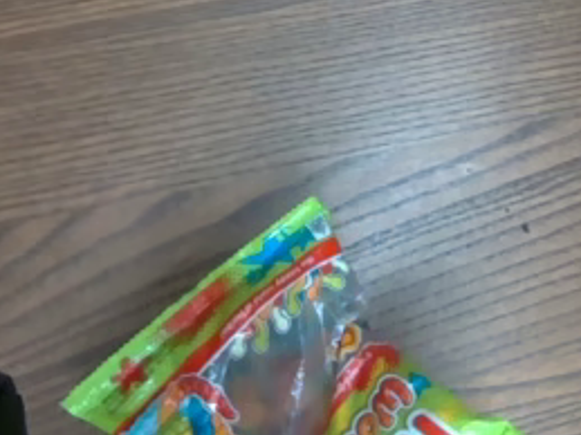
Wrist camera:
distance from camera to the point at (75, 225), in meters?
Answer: 0.365 m
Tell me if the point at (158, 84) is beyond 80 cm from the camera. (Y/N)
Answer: N
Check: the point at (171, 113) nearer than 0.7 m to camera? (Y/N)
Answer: Y
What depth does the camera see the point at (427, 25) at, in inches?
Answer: 14.4 in
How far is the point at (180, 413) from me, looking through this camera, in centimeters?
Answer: 33.6 cm
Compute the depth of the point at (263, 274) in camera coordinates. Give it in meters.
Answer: 0.331 m
